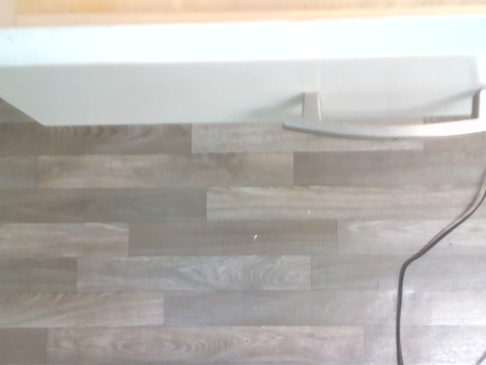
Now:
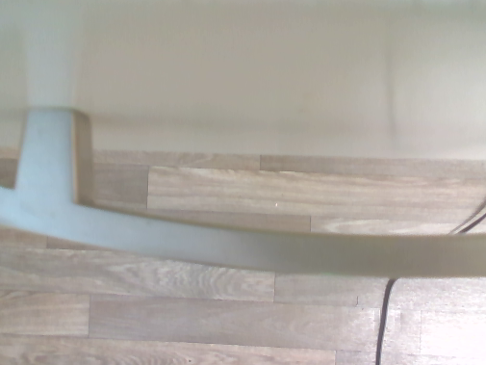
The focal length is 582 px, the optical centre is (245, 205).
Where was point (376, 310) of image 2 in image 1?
[393, 291]
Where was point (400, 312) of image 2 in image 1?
[413, 292]
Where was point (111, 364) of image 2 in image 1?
[183, 347]
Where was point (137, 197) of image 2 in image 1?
[198, 213]
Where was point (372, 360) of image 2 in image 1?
[393, 332]
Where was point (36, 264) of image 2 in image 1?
[120, 269]
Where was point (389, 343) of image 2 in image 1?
[406, 317]
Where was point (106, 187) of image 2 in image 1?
[173, 205]
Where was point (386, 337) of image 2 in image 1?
[403, 313]
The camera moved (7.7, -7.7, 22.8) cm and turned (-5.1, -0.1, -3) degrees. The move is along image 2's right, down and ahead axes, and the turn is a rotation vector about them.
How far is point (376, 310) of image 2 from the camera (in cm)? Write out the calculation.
Match in image 1: (393, 291)
Lens distortion: small
With the camera's turn undone = (393, 291) rotated by (5.1, 0.1, 3) degrees = (389, 246)
Shift in y = 246 - 310 = -64 px
Pixels from centre = 246 - 205 = 41 px
Depth = (focal length × move down - pixels from centre × move ahead) / shift = (582 × (-7.7) - 41 × 22.8) / (-64) = (-4481.4 - 934.8) / (-64) = -5416.2 / (-64) = 84.6 cm
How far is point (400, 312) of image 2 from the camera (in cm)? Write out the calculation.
Match in image 1: (413, 292)
Lens distortion: small
With the camera's turn undone = (413, 292) rotated by (5.1, 0.1, 3) degrees = (409, 248)
Shift in y = 248 - 312 = -64 px
Pixels from centre = 248 - 205 = 43 px
Depth = (focal length × move down - pixels from centre × move ahead) / shift = (582 × (-7.7) - 43 × 22.8) / (-64) = (-4481.4 - 980.4) / (-64) = -5461.8 / (-64) = 85.3 cm
